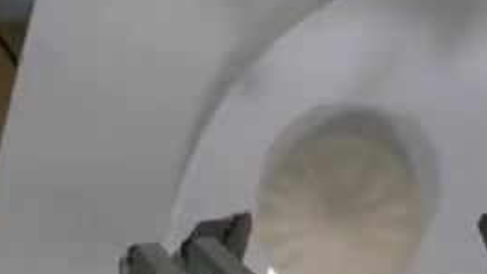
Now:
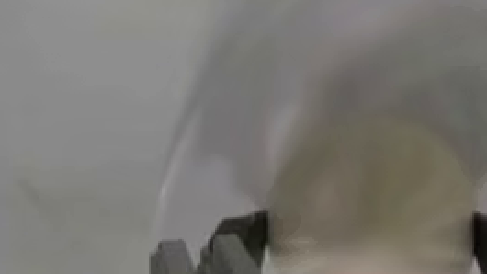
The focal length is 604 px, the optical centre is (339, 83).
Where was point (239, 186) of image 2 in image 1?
[234, 191]
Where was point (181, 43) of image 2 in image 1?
[188, 76]
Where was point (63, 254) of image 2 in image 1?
[97, 248]
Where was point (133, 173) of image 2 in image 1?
[152, 181]
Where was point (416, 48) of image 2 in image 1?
[373, 76]
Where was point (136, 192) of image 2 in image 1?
[155, 196]
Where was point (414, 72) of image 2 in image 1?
[372, 95]
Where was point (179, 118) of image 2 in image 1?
[188, 136]
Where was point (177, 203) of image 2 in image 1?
[189, 202]
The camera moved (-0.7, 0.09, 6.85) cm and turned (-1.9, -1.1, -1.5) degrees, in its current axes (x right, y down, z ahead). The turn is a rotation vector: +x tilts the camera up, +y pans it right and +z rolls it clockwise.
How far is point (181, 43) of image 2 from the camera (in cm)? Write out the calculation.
Same point in image 1: (188, 76)
Lens distortion: small
Without the rotation = (188, 76) rotated by (1.9, 1.1, 1.5) degrees = (201, 52)
Shift in x = 201 - 181 = 20 px
Pixels from centre = 201 - 339 = -138 px
Depth = (focal length · move right - pixels from centre · move ahead) / shift = (604 · (-0.7) - (-138) · 6.85) / 20 = (-422.8 - (-945.3)) / 20 = 522.5 / 20 = 26.1 cm
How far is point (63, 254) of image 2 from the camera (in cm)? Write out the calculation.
Same point in image 1: (97, 248)
Lens distortion: small
Without the rotation = (97, 248) rotated by (1.9, 1.1, 1.5) degrees = (108, 219)
Shift in x = 108 - 63 = 45 px
Pixels from centre = 108 - 339 = -231 px
Depth = (focal length · move right - pixels from centre · move ahead) / shift = (604 · (-0.7) - (-231) · 6.85) / 45 = (-422.8 - (-1582.35)) / 45 = 1159.55 / 45 = 25.8 cm
